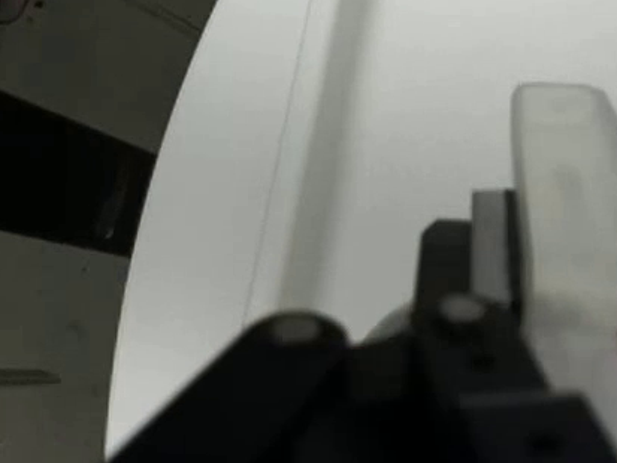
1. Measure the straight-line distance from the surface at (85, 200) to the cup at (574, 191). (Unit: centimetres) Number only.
60.8
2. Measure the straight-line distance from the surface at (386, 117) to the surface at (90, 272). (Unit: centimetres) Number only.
99.6
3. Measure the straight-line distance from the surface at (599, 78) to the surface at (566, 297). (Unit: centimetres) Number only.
28.2
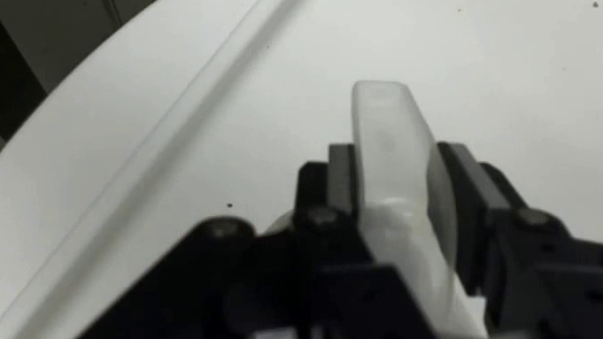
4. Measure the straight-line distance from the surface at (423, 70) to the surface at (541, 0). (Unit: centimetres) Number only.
10.0
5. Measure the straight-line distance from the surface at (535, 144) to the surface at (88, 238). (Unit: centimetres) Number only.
27.6
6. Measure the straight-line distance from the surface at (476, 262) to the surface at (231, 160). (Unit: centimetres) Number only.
25.4
